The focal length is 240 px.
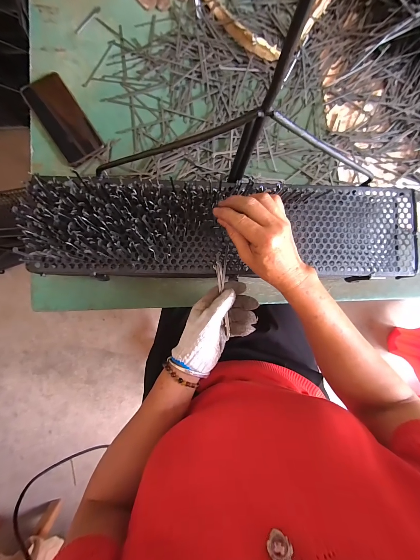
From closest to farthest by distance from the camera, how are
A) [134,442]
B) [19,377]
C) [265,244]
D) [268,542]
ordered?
[268,542] → [265,244] → [134,442] → [19,377]

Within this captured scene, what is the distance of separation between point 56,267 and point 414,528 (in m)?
0.457

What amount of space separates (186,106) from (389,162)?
421 millimetres

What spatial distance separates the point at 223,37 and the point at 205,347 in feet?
1.913

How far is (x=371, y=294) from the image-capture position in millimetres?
467

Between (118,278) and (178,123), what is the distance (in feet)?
1.038

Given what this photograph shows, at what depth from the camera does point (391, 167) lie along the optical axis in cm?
47.7

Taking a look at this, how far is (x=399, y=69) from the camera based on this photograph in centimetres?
46.9

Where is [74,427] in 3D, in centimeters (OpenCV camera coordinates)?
(-59.9, 65.1, 105.7)

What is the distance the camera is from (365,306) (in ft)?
3.736

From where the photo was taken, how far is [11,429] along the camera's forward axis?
3.392 ft

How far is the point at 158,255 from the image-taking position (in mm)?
357

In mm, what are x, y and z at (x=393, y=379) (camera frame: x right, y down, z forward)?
(228, 124, 296)

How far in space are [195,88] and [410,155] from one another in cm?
45.4

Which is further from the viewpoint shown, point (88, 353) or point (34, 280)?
point (88, 353)

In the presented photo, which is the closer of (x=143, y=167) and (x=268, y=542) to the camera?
(x=268, y=542)

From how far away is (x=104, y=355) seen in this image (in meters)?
1.025

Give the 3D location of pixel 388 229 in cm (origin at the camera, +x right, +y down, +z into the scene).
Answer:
(29.4, -8.4, 38.9)

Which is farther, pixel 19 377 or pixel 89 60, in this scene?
pixel 19 377

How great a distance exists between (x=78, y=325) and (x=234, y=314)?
913mm

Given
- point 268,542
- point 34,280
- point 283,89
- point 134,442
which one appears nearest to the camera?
point 268,542

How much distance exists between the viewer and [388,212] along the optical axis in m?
0.386

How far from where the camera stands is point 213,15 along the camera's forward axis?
0.456 m
